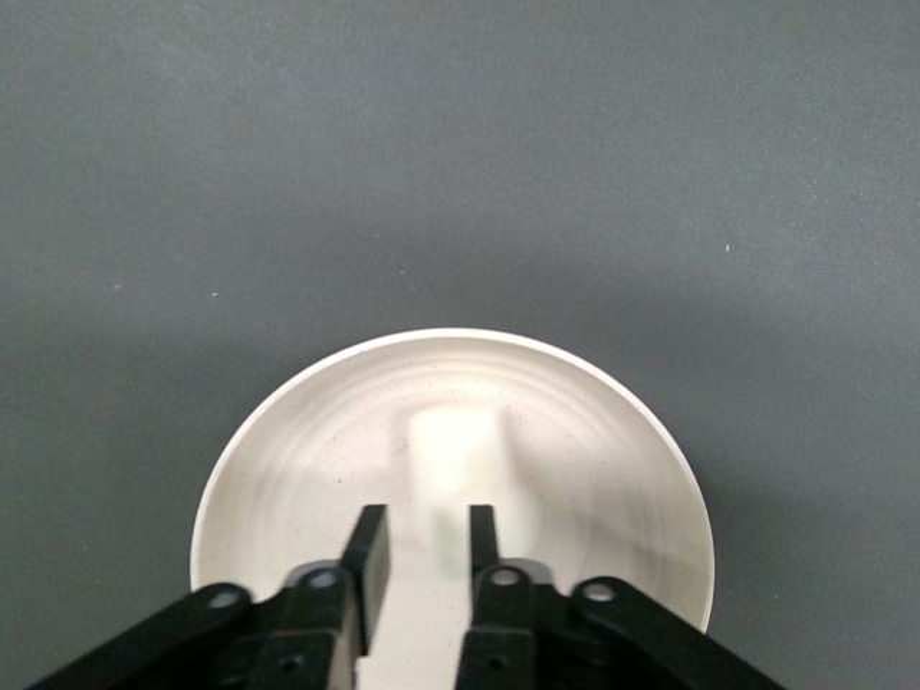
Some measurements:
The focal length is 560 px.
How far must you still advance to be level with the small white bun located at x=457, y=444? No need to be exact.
6 cm

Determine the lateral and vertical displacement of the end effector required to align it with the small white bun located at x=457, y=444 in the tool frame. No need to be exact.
1 cm to the right and 2 cm up

